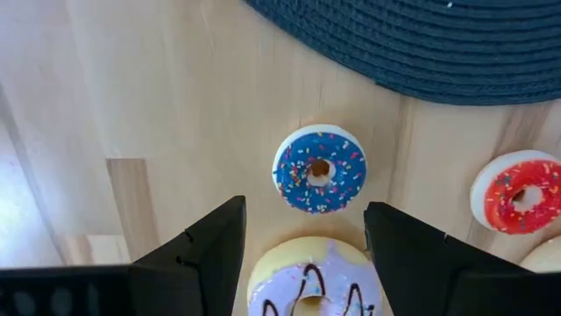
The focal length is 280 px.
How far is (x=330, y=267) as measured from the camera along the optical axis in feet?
0.51

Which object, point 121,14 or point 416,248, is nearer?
point 416,248

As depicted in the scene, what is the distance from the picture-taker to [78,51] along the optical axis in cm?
13.7

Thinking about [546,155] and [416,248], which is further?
[546,155]

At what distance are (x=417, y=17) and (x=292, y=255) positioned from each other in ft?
0.45

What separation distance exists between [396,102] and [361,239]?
0.286 ft

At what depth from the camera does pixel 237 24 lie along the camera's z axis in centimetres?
13.4

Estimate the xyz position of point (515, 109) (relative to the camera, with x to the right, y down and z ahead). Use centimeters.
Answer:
(12.3, -2.7, 14.9)

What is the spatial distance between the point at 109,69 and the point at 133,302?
0.458 ft

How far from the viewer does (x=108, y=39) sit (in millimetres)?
136

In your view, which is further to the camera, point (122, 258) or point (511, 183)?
point (122, 258)

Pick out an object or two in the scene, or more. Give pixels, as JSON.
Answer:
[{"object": "lilac-frosted toy ring donut", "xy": [314, 281]}]

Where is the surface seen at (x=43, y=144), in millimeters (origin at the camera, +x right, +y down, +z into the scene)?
(-133, -9, 155)

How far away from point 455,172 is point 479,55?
63 millimetres

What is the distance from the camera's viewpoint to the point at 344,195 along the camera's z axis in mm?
145

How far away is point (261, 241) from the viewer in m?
0.18

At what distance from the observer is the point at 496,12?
0.13 meters

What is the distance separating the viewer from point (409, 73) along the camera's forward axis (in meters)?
0.14
